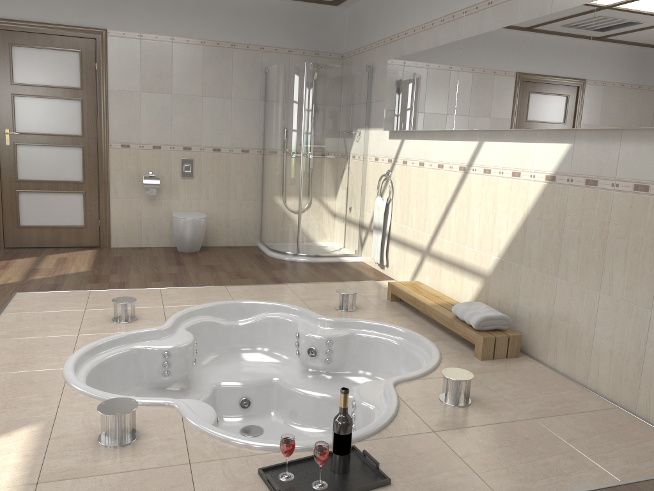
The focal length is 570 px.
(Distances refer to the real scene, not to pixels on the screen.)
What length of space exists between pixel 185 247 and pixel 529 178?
3563 millimetres

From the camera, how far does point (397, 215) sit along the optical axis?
4990 mm

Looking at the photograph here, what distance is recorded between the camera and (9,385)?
260 centimetres

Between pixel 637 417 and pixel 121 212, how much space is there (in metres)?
4.89

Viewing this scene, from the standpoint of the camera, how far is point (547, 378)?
9.87 ft

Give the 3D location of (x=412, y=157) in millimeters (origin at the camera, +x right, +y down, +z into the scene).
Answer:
(710, -726, 4704)

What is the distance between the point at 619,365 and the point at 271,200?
3806 mm

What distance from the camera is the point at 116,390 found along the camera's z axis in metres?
3.22

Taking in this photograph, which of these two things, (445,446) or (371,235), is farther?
(371,235)

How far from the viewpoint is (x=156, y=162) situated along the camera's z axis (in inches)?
229

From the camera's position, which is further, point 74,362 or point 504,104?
point 504,104

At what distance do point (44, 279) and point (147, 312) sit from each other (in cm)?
126

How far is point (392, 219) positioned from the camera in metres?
5.09

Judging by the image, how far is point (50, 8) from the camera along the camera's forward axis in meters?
5.27

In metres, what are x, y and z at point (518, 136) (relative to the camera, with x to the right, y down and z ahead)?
(1.15, -0.66, 3.41)

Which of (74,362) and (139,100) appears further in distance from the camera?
(139,100)

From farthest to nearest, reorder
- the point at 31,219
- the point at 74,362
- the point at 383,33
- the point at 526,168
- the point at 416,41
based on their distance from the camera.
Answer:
the point at 31,219
the point at 383,33
the point at 416,41
the point at 526,168
the point at 74,362

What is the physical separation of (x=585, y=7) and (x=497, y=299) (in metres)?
1.74

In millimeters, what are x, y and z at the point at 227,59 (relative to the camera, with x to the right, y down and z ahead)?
(-1030, -1921, 5854)

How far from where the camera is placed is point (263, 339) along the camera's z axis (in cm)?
406

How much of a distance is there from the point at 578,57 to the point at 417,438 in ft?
6.56

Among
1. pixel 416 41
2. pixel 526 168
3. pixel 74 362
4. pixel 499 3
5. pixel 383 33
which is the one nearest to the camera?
pixel 74 362

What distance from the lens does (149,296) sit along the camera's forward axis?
4141 mm
